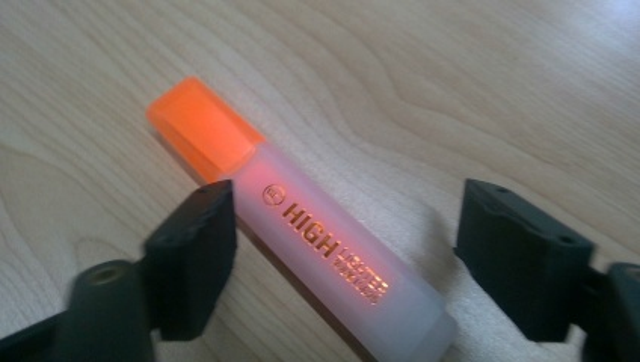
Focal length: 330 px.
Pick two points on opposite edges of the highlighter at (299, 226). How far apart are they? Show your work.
True size: about 2.5 cm
Endpoints: (273, 252), (330, 196)
Size in the image = sqrt((330 - 273)^2 + (252 - 196)^2) = 80 px
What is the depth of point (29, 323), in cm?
10.1
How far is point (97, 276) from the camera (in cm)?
6.0
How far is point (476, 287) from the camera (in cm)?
10.6
